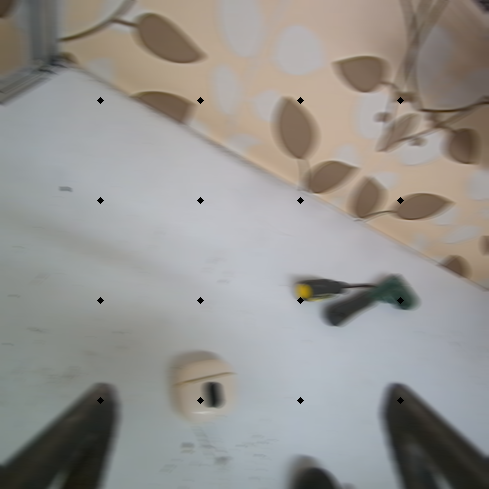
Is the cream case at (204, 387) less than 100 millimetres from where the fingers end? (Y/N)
N
